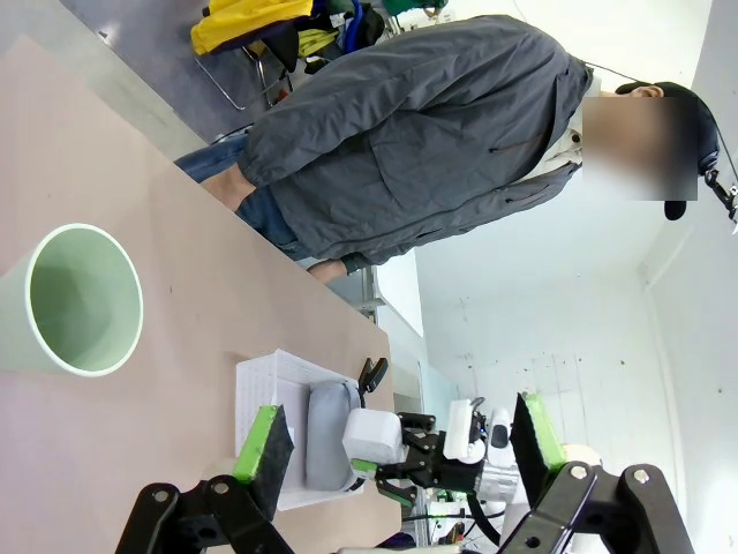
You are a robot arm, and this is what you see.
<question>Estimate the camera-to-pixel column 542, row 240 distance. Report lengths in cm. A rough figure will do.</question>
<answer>306 centimeters.</answer>
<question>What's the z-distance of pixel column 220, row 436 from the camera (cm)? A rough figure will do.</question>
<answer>50 centimeters.</answer>
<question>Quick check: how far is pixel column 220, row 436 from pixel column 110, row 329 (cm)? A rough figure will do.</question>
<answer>31 centimeters.</answer>
